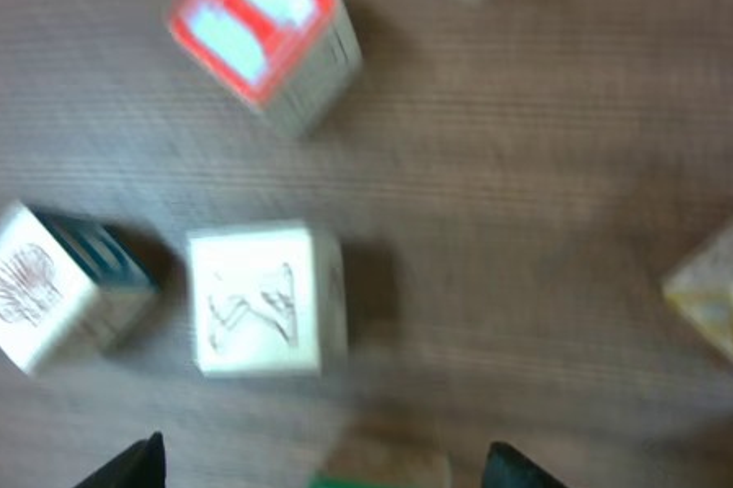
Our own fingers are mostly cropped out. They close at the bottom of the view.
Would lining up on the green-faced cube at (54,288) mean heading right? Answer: Nope
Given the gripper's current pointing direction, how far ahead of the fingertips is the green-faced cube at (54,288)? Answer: Looks like 41 millimeters.
